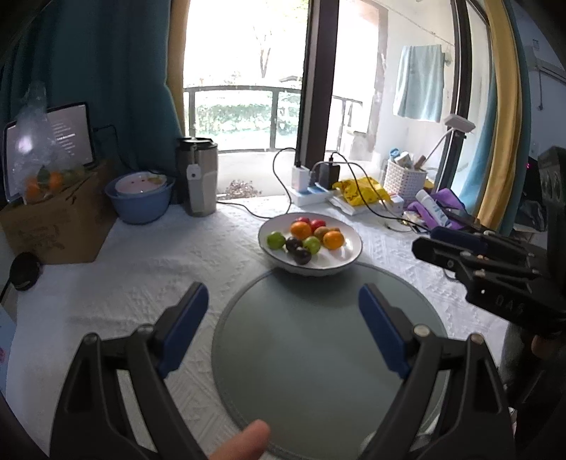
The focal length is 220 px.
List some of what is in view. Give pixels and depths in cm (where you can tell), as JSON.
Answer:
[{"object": "cardboard box", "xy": [53, 226]}, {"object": "round grey-green mat", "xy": [318, 347], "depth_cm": 22.0}, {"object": "blue bowl", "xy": [140, 202], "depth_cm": 34.8}, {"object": "steel tumbler", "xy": [200, 177], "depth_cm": 38.8}, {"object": "white plate", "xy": [355, 252], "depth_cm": 34.0}]

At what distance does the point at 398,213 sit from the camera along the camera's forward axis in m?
0.513

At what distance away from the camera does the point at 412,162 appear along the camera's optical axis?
0.517m

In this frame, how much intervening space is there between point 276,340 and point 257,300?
6.5 centimetres

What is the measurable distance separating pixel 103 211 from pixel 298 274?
400 millimetres

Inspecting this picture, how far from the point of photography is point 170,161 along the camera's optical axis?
15.78 inches

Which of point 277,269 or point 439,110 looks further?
point 439,110

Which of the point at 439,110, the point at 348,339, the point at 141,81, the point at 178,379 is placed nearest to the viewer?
the point at 178,379

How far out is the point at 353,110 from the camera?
1885 millimetres

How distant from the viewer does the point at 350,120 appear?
1946mm

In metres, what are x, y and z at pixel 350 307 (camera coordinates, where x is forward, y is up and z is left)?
(0.270, -0.107, -0.093)

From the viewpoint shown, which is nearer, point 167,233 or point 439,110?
point 167,233

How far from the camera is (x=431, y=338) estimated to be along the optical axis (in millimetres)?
64

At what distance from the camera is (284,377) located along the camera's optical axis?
0.186 meters

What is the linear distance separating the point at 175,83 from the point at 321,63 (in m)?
0.376

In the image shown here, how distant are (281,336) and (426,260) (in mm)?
177

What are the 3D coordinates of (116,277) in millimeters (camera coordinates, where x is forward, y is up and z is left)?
(265, -78, 262)

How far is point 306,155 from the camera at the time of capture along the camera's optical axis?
0.592 meters
